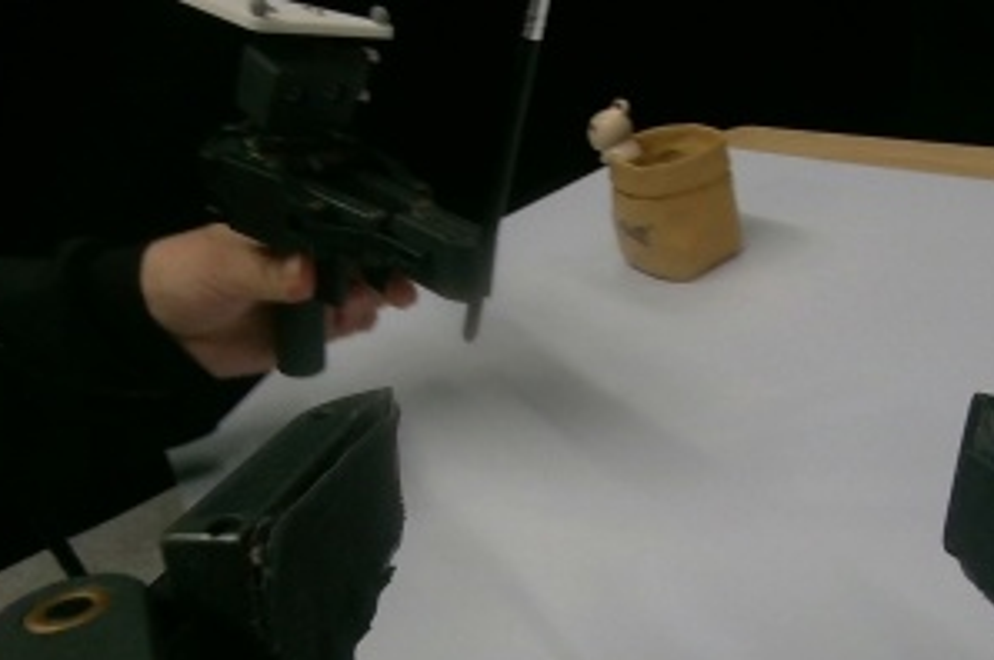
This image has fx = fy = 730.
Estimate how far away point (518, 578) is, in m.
0.29
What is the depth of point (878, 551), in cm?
25.4
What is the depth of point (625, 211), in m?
0.45
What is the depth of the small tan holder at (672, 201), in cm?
44.3
